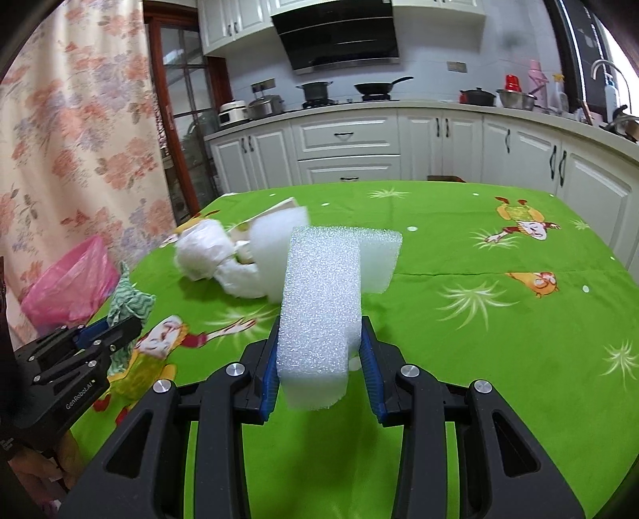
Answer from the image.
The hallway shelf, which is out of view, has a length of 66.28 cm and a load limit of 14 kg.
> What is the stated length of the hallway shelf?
66.28 cm
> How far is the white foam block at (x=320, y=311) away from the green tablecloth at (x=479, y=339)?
The 3D distance between the white foam block at (x=320, y=311) and the green tablecloth at (x=479, y=339) comes to 135 millimeters.
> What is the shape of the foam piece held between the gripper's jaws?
It is a long rectangular block.
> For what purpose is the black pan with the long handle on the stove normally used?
Frying food
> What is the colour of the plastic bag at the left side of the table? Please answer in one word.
Pink
